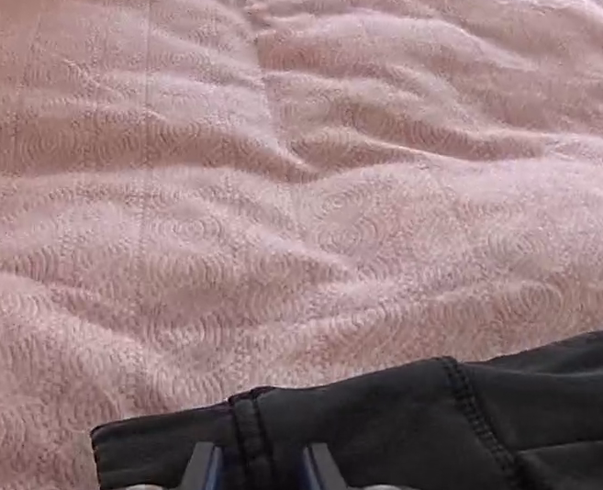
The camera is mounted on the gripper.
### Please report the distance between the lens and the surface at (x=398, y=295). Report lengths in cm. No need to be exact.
28 cm or so.

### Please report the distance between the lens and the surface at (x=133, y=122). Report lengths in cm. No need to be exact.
35 cm or so.

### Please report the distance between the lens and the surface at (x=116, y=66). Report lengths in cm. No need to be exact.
38 cm or so.

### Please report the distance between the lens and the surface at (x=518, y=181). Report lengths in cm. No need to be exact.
34 cm or so.

